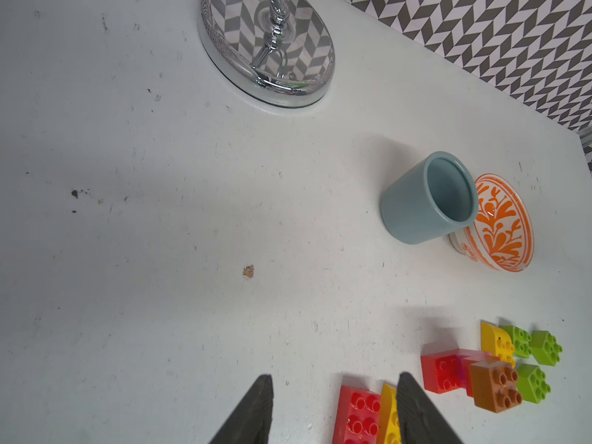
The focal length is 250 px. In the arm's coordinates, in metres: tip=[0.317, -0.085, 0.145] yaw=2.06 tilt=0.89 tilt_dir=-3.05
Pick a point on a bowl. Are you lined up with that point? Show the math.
Bowl: pixel (497, 242)
Spot straight below the gripper: (257, 352)
Gap right in the picture: about 0.305 m
Gap up in the picture: about 0.121 m
Picture right, in the arm's axes = (cos(yaw), sin(yaw)) = (cos(2.06), sin(2.06)) = (-0.470, 0.883)
Picture up, in the arm's axes = (-sin(yaw), cos(yaw)) = (-0.883, -0.470)
Move = gap right * picture right + gap up * picture up = 0.305 * (-0.470, 0.883) + 0.121 * (-0.883, -0.470) = (-0.250, 0.212) m
Goal = tip + move = (0.317, -0.085) + (-0.250, 0.212) = (0.067, 0.127) m
Length of the move = sqrt((-0.250)^2 + 0.212^2) = 0.328 m
Lined up (within 0.02 m)? 0.328 >= 0.02, so no
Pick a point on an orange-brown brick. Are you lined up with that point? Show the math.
Orange-brown brick: pixel (494, 376)
Spot straight below the gripper: (257, 352)
Gap right in the picture: about 0.185 m
Gap up in the picture: about -0.019 m
Picture right, in the arm's axes = (cos(yaw), sin(yaw)) = (cos(2.06), sin(2.06)) = (-0.470, 0.883)
Picture up, in the arm's axes = (-sin(yaw), cos(yaw)) = (-0.883, -0.470)
Move = gap right * picture right + gap up * picture up = 0.185 * (-0.470, 0.883) + (-0.019) * (-0.883, -0.470) = (-0.070, 0.172) m
Goal = tip + move = (0.317, -0.085) + (-0.070, 0.172) = (0.247, 0.087) m
Length of the move = sqrt((-0.070)^2 + 0.172^2) = 0.186 m
Lined up (within 0.02 m)? 0.186 >= 0.02, so no
